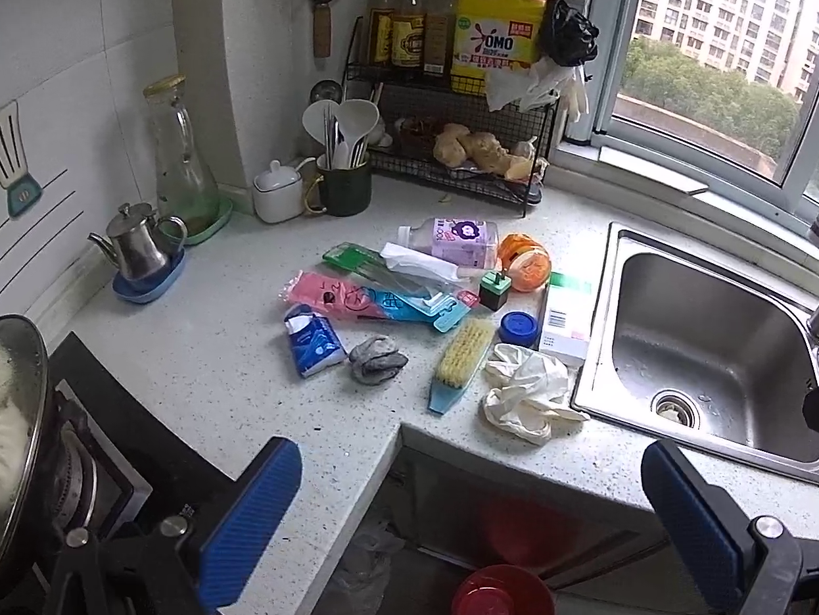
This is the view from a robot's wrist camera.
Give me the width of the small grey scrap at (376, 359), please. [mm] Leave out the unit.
51
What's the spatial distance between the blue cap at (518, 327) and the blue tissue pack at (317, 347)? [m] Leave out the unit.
0.218
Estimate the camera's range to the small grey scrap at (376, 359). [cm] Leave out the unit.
37.9
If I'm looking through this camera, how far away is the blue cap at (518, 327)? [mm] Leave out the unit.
443
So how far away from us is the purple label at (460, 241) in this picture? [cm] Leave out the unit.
49.1
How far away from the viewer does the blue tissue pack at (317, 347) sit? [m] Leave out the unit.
0.389
